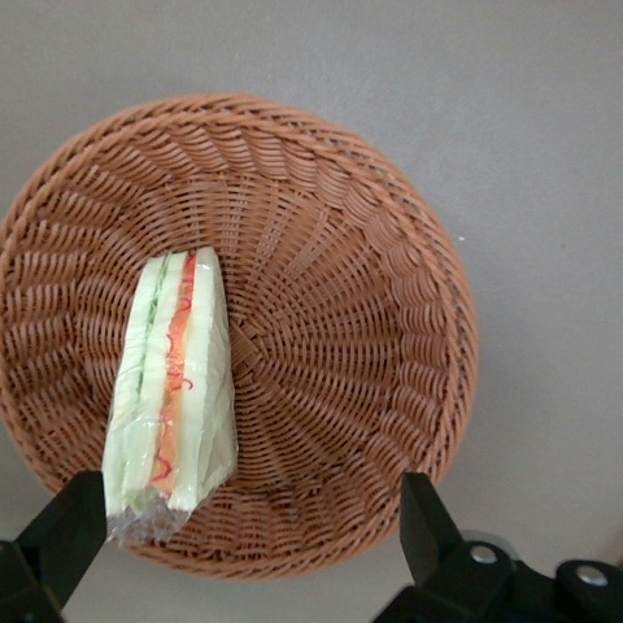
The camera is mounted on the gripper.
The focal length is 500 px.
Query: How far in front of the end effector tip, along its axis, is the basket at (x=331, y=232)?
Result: 0.158 m.
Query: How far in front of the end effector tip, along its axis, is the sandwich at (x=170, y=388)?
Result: 0.095 m.
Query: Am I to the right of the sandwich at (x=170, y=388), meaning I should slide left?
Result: Yes.
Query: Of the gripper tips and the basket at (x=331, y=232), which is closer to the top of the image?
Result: The basket at (x=331, y=232).
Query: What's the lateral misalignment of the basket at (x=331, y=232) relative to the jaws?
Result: 0.036 m right.
